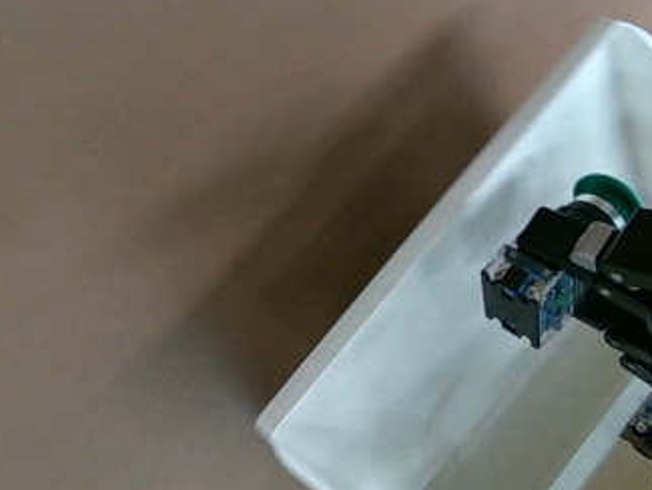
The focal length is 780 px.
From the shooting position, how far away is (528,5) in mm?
452

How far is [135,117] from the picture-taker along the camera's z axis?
0.32m

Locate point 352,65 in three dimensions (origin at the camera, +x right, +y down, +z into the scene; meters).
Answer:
(0.013, -0.089, 0.382)

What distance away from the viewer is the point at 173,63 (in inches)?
12.49

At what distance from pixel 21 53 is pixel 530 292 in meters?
0.24

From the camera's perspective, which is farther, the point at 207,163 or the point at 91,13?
the point at 207,163

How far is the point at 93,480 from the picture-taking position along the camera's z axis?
1.321 ft

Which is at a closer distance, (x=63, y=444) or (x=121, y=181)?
(x=121, y=181)

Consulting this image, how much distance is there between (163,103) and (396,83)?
13.8 centimetres

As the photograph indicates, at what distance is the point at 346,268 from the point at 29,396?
188mm

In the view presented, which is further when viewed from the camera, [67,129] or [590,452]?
[590,452]

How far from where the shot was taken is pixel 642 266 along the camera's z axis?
0.32 m

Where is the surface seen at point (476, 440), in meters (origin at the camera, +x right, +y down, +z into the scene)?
(0.089, 0.115, 0.458)

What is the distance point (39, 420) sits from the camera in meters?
0.36

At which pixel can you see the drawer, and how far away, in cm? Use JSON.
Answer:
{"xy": [440, 312], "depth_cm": 41.3}

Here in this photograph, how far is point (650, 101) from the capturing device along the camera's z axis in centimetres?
38.6

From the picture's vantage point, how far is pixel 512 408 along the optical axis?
0.46m

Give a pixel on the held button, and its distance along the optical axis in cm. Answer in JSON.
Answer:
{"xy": [564, 266], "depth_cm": 35.8}

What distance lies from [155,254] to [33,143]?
83 millimetres
